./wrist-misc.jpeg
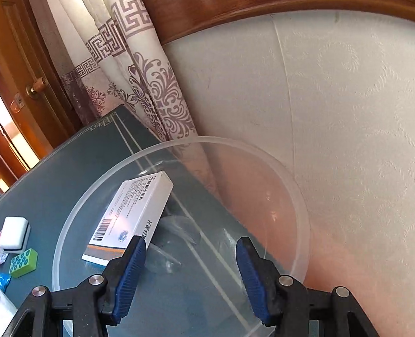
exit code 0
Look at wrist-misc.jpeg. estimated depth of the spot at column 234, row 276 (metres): 0.14
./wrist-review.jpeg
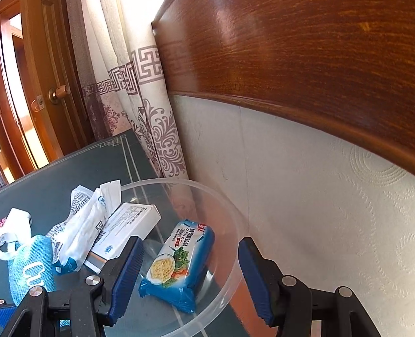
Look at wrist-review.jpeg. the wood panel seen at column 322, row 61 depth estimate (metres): 0.06
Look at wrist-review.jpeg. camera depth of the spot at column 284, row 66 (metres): 0.08
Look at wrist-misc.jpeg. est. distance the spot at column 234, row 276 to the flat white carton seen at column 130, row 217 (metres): 0.10
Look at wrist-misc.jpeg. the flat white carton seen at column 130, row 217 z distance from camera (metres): 0.16
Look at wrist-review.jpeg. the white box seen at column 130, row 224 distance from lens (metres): 0.21
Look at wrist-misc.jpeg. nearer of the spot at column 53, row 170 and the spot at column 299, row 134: spot at column 299, row 134
